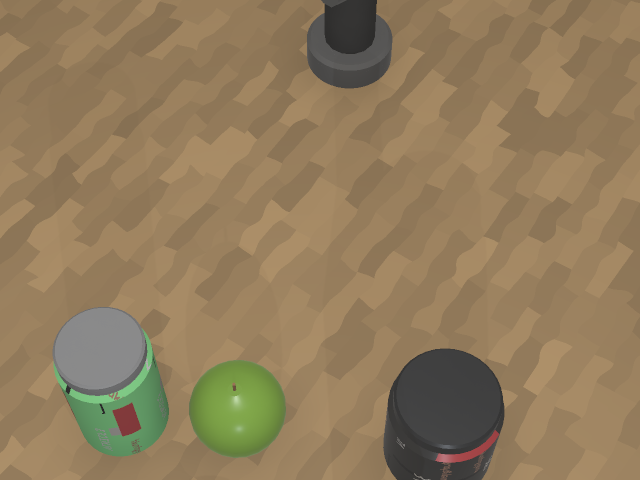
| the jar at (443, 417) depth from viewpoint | 32.6 in |
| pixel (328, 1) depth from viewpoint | 40.9 in |
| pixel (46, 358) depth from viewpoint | 38.3 in |
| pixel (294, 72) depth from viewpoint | 45.1 in |
